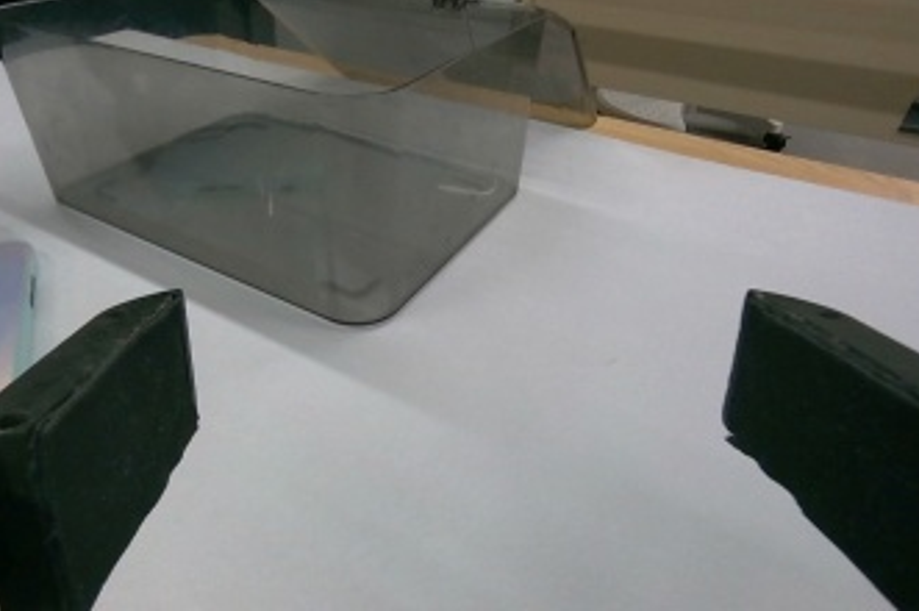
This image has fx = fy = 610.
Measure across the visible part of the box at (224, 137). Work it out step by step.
True span ~ 24.8 cm
Endpoints: (27, 118), (516, 166)
Span in pixels = sqrt((516 - 27)**2 + (166 - 118)**2) = 491 px
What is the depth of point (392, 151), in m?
0.209
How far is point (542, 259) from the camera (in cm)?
29.3
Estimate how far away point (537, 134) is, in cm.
41.8
